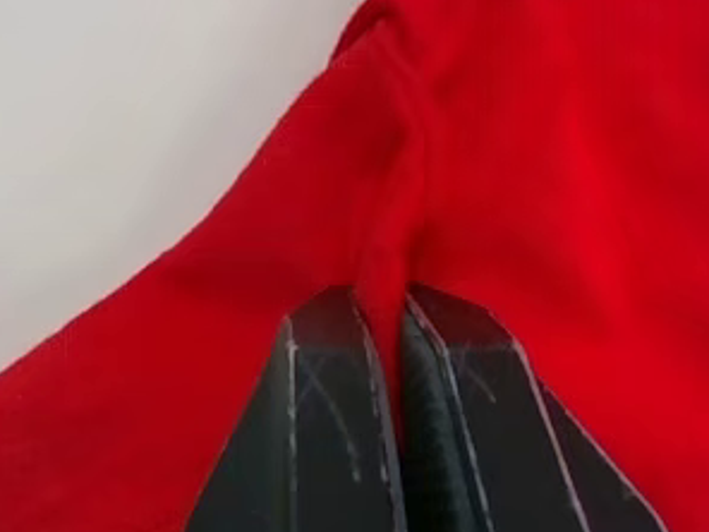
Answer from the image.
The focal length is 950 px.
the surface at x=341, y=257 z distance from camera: 10 cm.
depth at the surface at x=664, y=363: 11 cm.
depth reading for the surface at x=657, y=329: 11 cm.
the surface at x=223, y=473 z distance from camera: 7 cm.
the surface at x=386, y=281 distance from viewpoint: 9 cm.
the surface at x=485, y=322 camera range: 8 cm.
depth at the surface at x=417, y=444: 7 cm.
